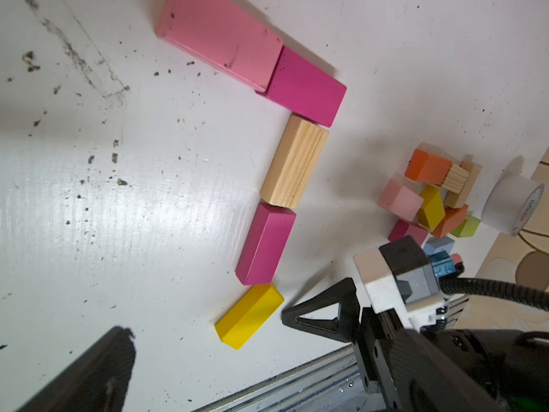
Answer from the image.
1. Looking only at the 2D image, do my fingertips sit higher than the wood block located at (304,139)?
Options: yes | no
no
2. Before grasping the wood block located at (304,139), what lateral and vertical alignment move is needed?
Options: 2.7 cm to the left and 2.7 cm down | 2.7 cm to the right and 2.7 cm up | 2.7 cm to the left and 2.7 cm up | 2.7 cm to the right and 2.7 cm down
2.7 cm to the right and 2.7 cm up
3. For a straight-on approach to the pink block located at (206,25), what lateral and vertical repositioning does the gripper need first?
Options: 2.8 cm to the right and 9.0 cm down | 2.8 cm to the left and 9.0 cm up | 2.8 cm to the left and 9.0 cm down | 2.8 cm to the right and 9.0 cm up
2.8 cm to the left and 9.0 cm up
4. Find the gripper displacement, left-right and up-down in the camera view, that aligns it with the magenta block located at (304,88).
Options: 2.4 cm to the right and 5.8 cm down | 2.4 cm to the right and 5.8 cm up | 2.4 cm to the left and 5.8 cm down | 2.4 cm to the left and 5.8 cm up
2.4 cm to the right and 5.8 cm up
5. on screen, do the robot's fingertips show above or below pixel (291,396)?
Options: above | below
above
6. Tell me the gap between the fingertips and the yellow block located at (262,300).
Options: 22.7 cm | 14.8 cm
14.8 cm
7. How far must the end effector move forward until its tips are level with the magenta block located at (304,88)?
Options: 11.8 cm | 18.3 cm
11.8 cm
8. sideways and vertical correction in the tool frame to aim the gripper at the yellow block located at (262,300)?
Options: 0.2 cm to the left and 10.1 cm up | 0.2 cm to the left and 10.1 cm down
0.2 cm to the left and 10.1 cm down
